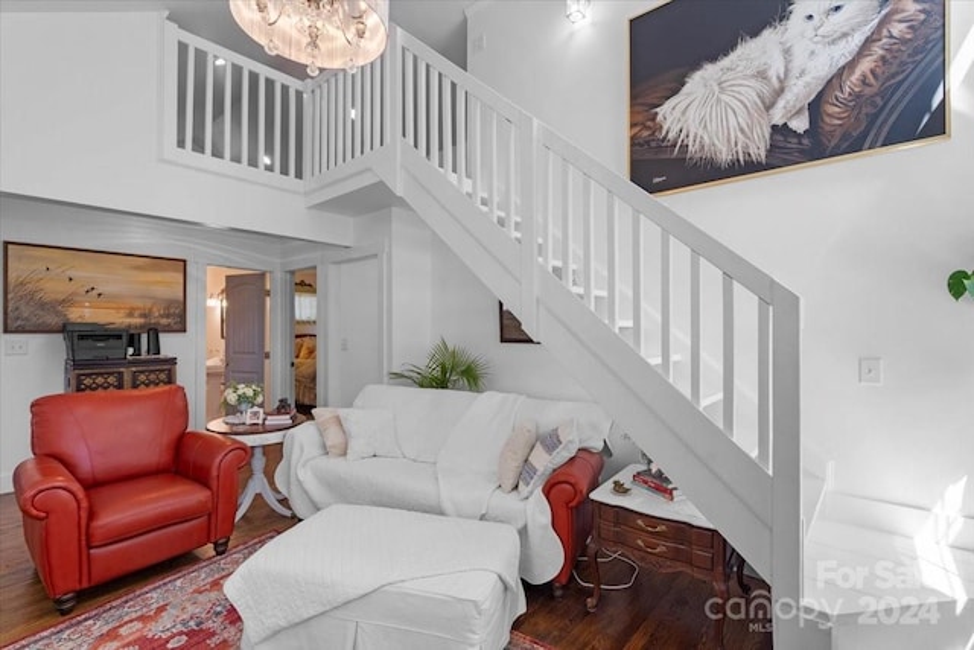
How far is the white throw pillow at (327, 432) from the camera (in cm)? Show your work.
Opposite edges: (323, 407), (340, 457)
Real span ≈ 35.5 cm
Span in pixels = √((340 - 323)² + (457 - 407)²) = 53 px
Focal length ≈ 470 px
Depth = focal length · real span / span in pixels = 470 · 35.5 / 53 = 314.8 cm
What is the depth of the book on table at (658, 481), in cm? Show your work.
Opposite edges: (639, 469), (679, 499)
Real span ≈ 24.6 cm
Span in pixels = √((679 - 639)² + (499 - 469)²) = 50 px
Depth = focal length · real span / span in pixels = 470 · 24.6 / 50 = 231.2 cm
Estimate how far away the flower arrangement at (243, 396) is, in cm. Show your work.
Opposite edges: (222, 396), (264, 396)
Real span ≈ 29.3 cm
Span in pixels = 264 - 222 = 42 px
Depth = focal length · real span / span in pixels = 470 · 29.3 / 42 = 327.9 cm
